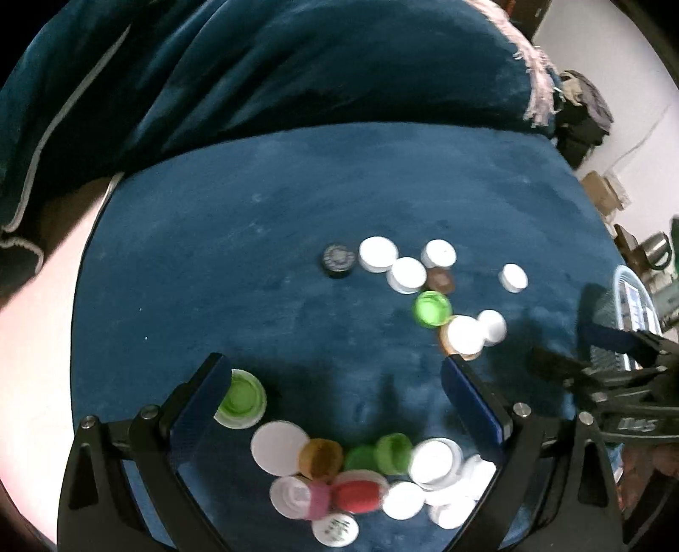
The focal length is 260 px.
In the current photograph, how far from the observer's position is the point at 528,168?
1.259 feet

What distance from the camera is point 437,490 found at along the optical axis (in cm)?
12.9

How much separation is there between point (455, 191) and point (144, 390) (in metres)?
0.383

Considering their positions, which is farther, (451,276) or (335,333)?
(451,276)

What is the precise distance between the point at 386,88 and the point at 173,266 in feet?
1.143

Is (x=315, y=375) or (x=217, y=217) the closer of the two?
(x=315, y=375)

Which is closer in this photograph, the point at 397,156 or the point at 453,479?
the point at 453,479

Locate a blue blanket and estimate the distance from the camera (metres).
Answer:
[254, 75], 0.218 metres

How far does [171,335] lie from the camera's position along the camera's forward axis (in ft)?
0.550

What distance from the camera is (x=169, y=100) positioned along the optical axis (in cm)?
19.4

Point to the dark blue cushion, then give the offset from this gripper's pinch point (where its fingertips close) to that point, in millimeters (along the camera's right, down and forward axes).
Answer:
(275,263), offset (-51, -52, 79)

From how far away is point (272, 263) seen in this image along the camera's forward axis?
0.685 feet

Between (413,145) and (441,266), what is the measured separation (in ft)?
0.693

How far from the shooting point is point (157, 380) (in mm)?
150

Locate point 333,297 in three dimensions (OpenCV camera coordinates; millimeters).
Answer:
(-3, 10, 202)

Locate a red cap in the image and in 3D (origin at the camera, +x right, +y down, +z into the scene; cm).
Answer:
[355, 495], at (1.1, 13.0, 12.1)

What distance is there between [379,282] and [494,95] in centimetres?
46.3

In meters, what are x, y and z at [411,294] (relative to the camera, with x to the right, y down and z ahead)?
(0.062, 0.009, 0.212)

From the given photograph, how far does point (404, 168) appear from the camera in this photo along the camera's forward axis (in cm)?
29.4

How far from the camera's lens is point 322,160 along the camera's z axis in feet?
0.920
